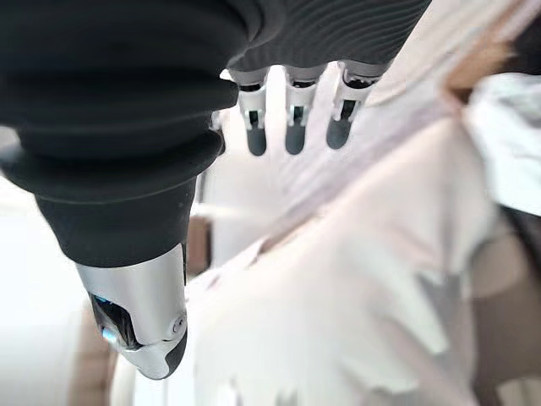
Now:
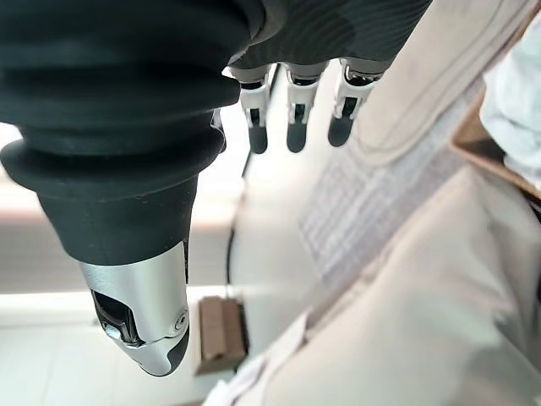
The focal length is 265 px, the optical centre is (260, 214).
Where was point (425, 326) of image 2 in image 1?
[352, 268]
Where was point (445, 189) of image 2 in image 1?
[419, 139]
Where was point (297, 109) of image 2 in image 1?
on the gripper
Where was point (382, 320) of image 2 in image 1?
[316, 256]
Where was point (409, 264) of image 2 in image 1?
[357, 209]
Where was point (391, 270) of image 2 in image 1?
[339, 212]
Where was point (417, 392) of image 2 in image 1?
[327, 321]
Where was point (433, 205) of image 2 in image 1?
[400, 154]
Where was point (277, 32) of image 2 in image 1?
on the gripper
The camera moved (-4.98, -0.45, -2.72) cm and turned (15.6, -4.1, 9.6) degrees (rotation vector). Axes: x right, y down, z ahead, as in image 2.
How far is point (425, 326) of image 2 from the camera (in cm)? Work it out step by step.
Match in image 1: (352, 268)
Lens distortion: small
With the camera's turn undone = (352, 268) rotated by (-15.6, 4.1, -9.6) degrees = (399, 332)
Parallax in x = 399 − 425 = -26 px
Pixels from centre = 399 − 260 = 139 px
Depth = (focal length × move right − pixels from centre × move ahead) / parallax = (265 × (-4.98) − 139 × (-2.72)) / (-26) = (-1319.7 − (-378.08)) / (-26) = -941.62 / (-26) = 36.2 cm
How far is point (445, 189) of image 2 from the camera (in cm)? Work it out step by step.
Match in image 1: (419, 139)
Lens distortion: small
With the camera's turn undone = (419, 139) rotated by (-15.6, 4.1, -9.6) degrees = (428, 185)
Parallax in x = 428 − 445 = -17 px
Pixels from centre = 428 − 260 = 168 px
Depth = (focal length × move right − pixels from centre × move ahead) / parallax = (265 × (-4.98) − 168 × (-2.72)) / (-17) = (-1319.7 − (-456.96)) / (-17) = -862.74 / (-17) = 50.7 cm
